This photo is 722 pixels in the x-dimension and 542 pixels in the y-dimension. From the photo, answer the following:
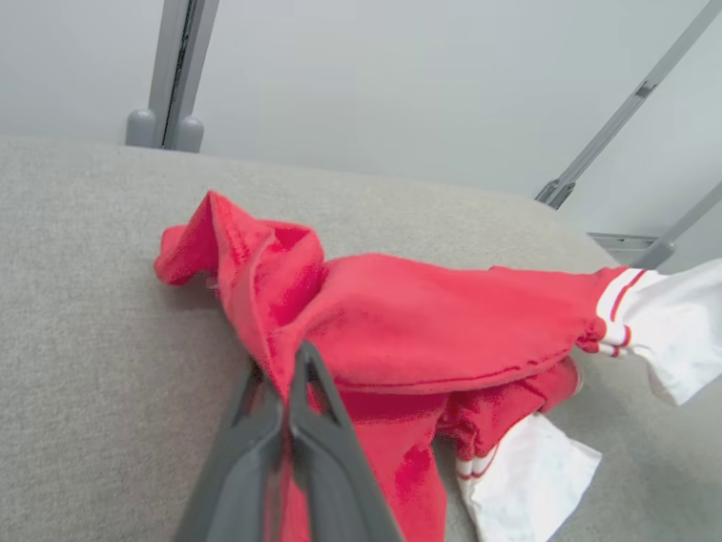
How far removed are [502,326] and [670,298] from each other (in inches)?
5.99

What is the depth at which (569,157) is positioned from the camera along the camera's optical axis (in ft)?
3.975

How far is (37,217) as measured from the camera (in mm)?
254

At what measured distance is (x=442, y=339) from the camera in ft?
0.670

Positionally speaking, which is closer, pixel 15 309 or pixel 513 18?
pixel 15 309

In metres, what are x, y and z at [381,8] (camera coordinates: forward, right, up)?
(0.715, 0.026, 0.377)

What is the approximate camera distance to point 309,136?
2.660ft

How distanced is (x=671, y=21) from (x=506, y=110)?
0.368 m

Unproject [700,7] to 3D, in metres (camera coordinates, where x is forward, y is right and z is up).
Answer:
(1.030, 0.663, 0.516)

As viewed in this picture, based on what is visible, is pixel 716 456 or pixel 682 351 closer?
pixel 682 351

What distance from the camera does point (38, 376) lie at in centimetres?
18.3

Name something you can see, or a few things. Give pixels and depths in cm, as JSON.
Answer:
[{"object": "garment", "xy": [428, 329], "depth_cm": 20.2}]

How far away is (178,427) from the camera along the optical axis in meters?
0.197

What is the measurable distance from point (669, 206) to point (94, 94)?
1616 mm

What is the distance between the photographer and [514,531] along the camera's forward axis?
235mm

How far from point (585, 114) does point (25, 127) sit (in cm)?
107.5

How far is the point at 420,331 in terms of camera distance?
0.199 meters

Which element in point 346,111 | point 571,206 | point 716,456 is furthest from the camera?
point 571,206
